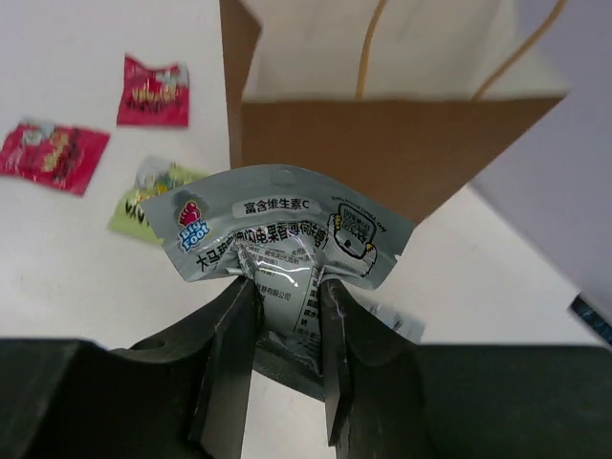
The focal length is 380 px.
- Looking at the picture, what's the actual width of the red packet at (156, 93)?
a: 83.7cm
b: 38.9cm
c: 8.4cm
d: 18.1cm
- c
- Which has more distance from the camera: the red packet at (156, 93) or the paper bag?
a: the paper bag
b: the red packet
- b
- How far is the green packet at (158, 176) from me, looking through this camera?
a: 96.0cm
b: 44.9cm
- b
